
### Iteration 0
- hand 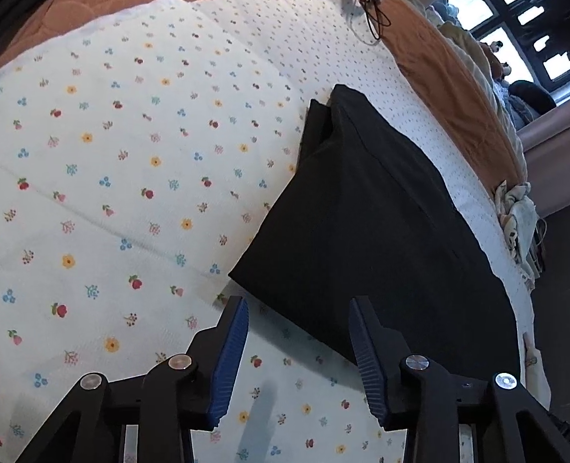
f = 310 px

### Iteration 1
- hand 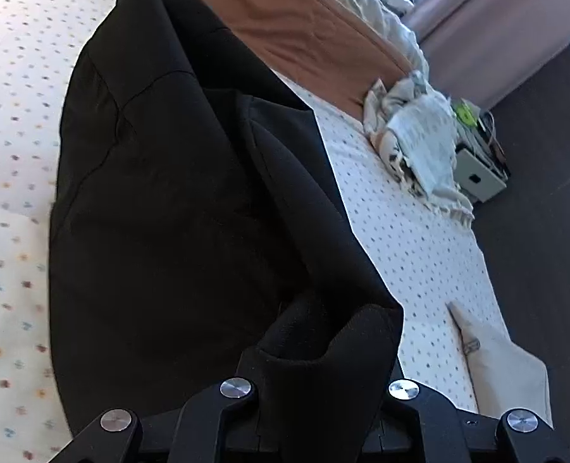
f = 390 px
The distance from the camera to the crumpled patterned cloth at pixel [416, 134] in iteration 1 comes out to 85.8 cm.

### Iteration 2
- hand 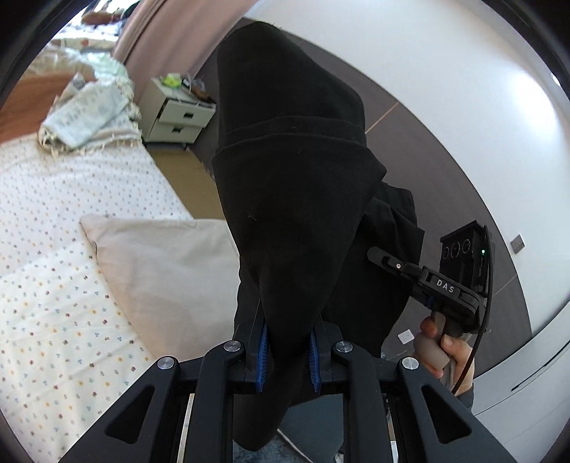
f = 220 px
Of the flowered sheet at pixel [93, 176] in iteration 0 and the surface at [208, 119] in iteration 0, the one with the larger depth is the surface at [208, 119] in iteration 0.
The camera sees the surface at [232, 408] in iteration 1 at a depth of 7.9 cm.
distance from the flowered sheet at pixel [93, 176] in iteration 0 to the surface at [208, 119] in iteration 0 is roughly 10.5 cm
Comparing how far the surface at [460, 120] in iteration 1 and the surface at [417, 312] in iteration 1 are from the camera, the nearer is the surface at [417, 312] in iteration 1.
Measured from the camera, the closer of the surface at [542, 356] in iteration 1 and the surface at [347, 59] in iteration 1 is the surface at [347, 59] in iteration 1.
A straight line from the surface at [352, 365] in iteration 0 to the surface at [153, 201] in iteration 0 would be 18.7 cm long.
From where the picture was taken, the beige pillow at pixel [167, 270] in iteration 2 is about 34.8 cm away.
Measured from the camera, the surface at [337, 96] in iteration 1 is 82.2 cm away.
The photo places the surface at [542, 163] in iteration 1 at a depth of 153.6 cm.
